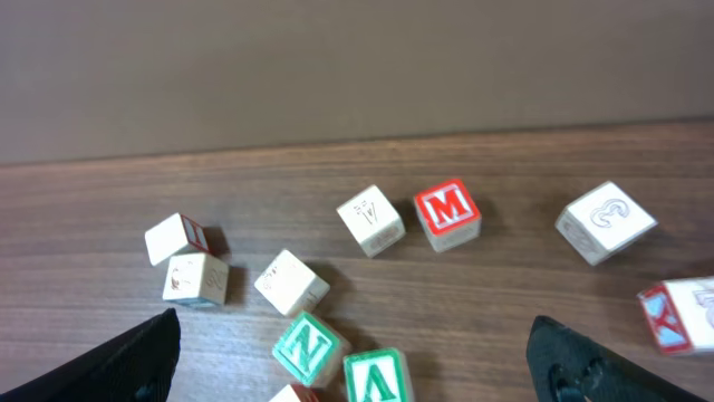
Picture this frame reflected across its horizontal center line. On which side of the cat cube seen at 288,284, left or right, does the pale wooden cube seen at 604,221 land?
Right.
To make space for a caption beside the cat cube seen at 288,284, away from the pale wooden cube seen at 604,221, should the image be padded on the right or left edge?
Left.
